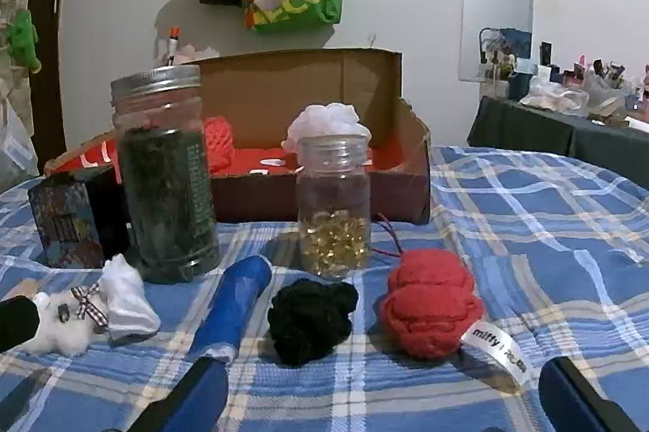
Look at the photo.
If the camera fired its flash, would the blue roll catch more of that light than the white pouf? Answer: Yes.
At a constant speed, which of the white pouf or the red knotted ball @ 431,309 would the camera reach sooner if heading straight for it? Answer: The red knotted ball.
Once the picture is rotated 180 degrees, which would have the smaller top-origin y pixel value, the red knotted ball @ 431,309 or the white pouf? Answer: The red knotted ball.
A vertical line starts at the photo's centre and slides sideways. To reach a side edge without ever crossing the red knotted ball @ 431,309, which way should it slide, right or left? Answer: Left.
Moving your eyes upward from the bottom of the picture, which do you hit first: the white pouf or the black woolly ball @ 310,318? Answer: The black woolly ball.
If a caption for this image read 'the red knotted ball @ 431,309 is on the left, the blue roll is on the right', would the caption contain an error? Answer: Yes.
